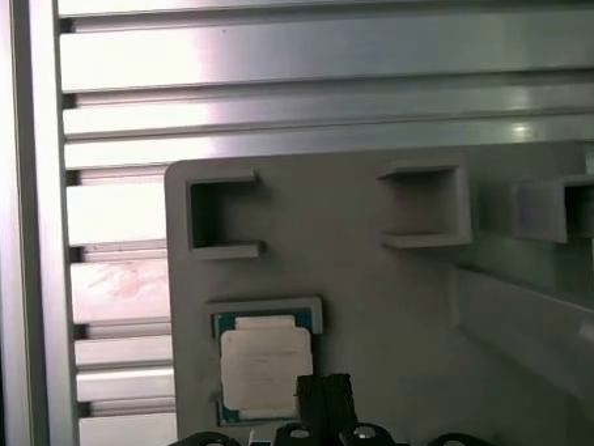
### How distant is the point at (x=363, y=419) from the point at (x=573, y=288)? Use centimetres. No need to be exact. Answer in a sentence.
The distance of the point at (x=573, y=288) from the point at (x=363, y=419) is about 13 centimetres.

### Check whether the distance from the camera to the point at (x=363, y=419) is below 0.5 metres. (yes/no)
yes

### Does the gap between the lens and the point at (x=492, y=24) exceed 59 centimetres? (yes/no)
no

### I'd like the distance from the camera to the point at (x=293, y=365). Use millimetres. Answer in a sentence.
From the lens, the point at (x=293, y=365) is about 249 millimetres away.

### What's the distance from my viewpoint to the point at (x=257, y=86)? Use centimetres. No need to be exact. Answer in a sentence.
The point at (x=257, y=86) appears at a camera distance of 27 centimetres.

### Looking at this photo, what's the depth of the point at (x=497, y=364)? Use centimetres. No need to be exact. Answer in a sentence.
From the viewpoint of this photo, the point at (x=497, y=364) is 27 centimetres away.

